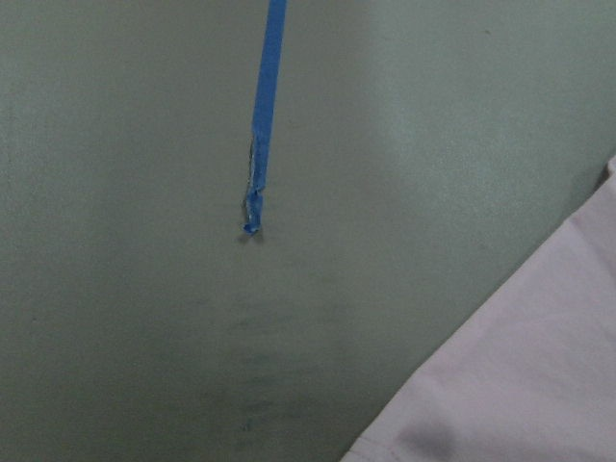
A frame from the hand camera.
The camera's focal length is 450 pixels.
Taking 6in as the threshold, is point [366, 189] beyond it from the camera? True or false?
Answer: True.
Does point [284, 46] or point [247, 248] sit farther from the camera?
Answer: point [284, 46]
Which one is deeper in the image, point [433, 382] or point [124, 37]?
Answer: point [124, 37]
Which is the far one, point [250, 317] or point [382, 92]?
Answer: point [382, 92]
